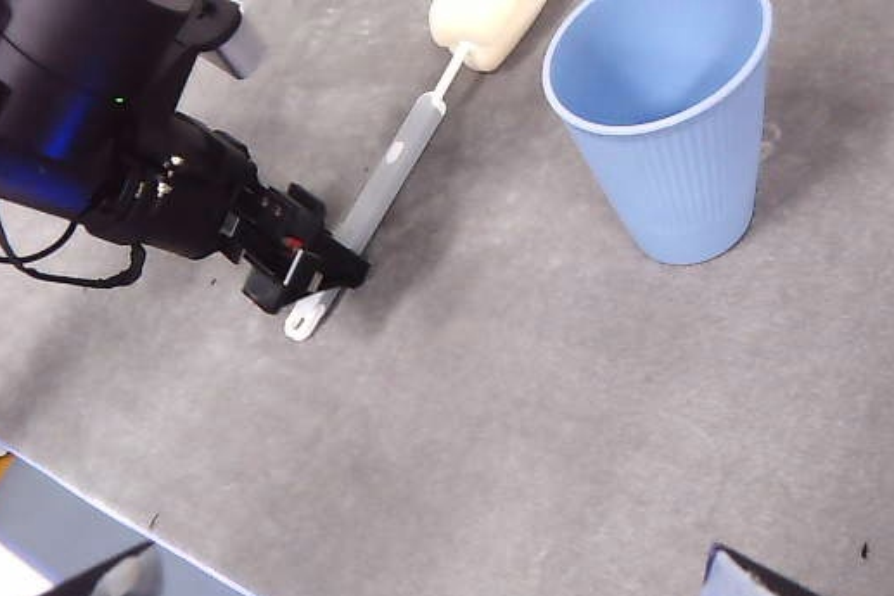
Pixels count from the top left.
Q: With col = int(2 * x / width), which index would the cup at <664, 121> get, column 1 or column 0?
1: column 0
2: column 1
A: 2: column 1
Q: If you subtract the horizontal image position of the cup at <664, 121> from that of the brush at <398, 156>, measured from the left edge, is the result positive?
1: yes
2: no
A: 2: no
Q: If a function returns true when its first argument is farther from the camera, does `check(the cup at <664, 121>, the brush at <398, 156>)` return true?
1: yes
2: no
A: 2: no
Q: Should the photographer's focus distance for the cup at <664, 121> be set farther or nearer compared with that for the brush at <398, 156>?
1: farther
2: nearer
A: 2: nearer
